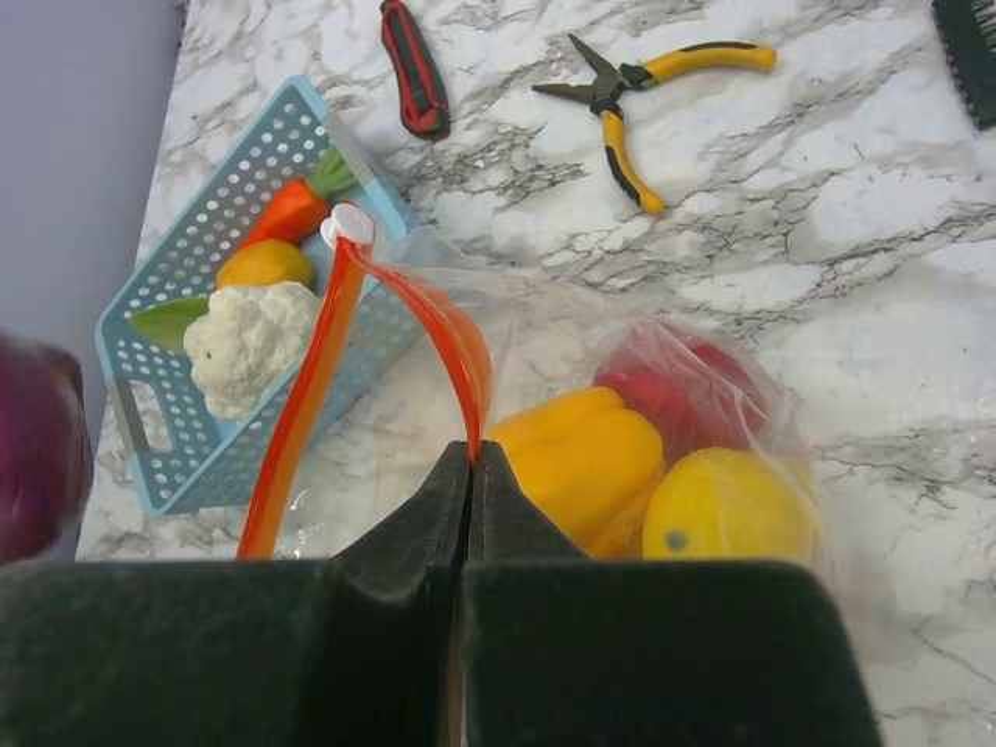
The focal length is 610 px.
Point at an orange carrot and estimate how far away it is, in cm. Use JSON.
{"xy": [288, 210], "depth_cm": 50.4}
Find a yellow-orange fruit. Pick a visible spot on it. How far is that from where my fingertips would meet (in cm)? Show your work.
Where the fingertips would meet: at (477, 457), depth ≈ 14.9 cm
Yellow-orange fruit: at (265, 265), depth ≈ 47.9 cm
Ahead = object depth - fingertip depth = 47.9 - 14.9 = 33.0 cm
Right of the fingertips ≈ -18.0 cm
Down from the fingertips ≈ -10.7 cm
Total distance = √(ahead² + right² + down²) = √(33.0² + (-18.0)² + (-10.7)²) = 39.1 cm
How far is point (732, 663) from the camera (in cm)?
3.2
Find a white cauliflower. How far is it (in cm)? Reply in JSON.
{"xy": [249, 335], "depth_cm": 43.4}
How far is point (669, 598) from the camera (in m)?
0.035
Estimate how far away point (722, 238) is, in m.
0.357
